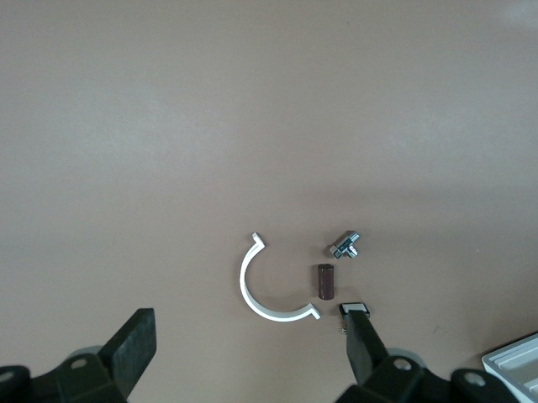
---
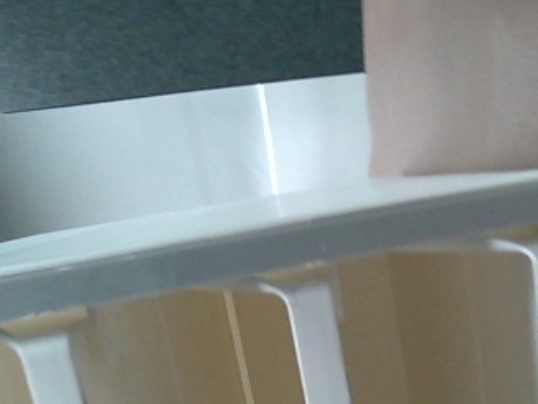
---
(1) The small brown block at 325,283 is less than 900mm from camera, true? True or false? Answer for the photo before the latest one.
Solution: true
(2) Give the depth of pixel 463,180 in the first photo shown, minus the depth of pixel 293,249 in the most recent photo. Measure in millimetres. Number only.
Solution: 450
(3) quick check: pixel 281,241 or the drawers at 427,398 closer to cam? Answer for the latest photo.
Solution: pixel 281,241
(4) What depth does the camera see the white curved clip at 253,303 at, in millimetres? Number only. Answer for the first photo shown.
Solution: 602
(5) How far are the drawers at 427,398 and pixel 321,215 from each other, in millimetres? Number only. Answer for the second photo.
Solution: 75
